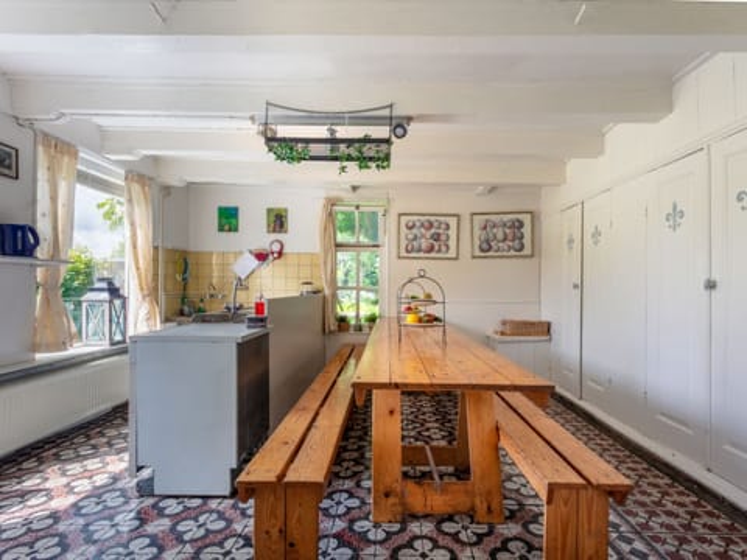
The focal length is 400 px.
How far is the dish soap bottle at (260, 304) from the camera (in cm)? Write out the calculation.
Edges: (261, 294), (260, 317)
Physical size ~ 16.0 cm
Apparent size = sqrt((261 - 260)**2 + (317 - 294)**2) = 23 px
Distance = focal length * physical size / apparent size = 400 * 16.0 / 23 = 278.3 cm
